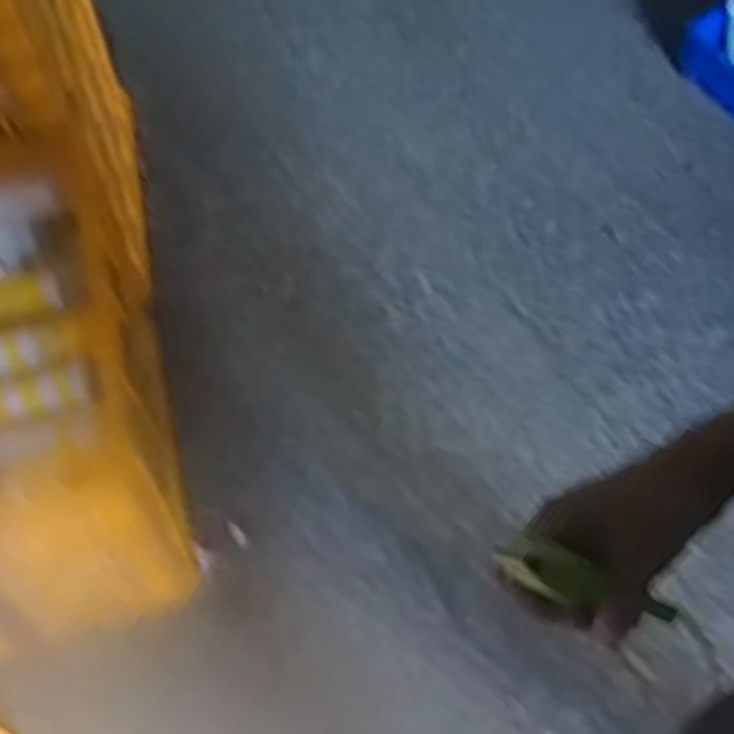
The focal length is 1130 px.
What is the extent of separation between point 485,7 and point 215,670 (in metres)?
1.124

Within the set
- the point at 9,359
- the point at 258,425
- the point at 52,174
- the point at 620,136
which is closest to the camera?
the point at 9,359

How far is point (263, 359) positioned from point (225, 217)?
0.256 m

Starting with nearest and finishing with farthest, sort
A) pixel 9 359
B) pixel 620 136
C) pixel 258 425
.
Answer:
pixel 9 359
pixel 258 425
pixel 620 136

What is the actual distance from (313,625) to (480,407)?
367 millimetres

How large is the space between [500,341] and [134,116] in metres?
0.670

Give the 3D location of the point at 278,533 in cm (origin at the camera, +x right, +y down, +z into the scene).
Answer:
(-11.3, 21.3, 146.4)

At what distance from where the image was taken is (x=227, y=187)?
1724 mm

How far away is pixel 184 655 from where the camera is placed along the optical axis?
1337mm

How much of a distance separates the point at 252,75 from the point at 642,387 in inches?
31.34

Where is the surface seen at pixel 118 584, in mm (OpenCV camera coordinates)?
(-282, 246, 1294)

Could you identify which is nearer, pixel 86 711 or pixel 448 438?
pixel 86 711

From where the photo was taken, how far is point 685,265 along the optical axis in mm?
1623

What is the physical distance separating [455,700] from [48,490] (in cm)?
53.7

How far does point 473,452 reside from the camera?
1.493 m

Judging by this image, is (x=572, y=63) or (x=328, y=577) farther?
(x=572, y=63)

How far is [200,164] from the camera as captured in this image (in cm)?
174.1

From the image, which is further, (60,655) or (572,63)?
(572,63)

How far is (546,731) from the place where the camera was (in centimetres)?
134.1

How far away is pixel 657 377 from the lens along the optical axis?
1.556 meters

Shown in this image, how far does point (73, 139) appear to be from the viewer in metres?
1.403

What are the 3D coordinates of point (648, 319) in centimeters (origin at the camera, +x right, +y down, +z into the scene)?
(40.3, -6.8, 159.8)

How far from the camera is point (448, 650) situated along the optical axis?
1.382 meters
